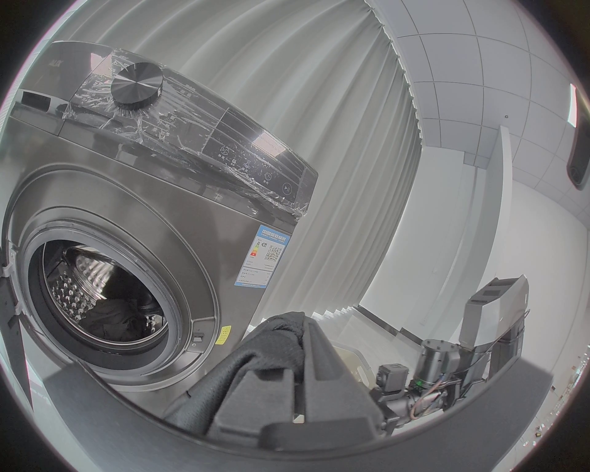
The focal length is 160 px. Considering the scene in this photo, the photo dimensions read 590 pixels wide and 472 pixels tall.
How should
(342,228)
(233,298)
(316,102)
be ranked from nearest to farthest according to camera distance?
(233,298) < (316,102) < (342,228)

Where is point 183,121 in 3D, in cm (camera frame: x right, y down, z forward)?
(-12.3, -12.6, 13.0)

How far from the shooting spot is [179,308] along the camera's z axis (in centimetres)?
21.0

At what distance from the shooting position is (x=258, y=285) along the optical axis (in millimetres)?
278

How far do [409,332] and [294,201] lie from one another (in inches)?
103.40

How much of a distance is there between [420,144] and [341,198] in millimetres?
2341

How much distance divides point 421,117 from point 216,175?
284.4 cm

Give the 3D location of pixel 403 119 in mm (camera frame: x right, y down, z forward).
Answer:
(1164, -1251, 1261)

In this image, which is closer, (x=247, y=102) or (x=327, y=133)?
(x=247, y=102)

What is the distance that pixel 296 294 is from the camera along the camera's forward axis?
3.839ft

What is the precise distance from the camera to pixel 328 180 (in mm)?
888

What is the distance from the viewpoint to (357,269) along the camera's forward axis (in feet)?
5.416

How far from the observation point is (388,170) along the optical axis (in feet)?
4.390

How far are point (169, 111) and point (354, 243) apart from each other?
1502 millimetres

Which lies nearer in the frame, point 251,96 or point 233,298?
point 233,298

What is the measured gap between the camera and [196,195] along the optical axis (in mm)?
173

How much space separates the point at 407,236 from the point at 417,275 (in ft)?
1.941

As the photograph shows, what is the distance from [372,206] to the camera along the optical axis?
1.379 metres

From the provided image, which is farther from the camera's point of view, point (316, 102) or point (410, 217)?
point (410, 217)

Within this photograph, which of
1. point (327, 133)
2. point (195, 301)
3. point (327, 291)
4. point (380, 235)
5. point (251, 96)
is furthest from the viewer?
point (380, 235)

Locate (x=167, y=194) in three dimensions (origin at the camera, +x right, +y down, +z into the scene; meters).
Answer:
(-0.148, -0.047, 0.153)

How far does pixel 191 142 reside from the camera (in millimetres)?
143

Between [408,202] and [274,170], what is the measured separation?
2660mm
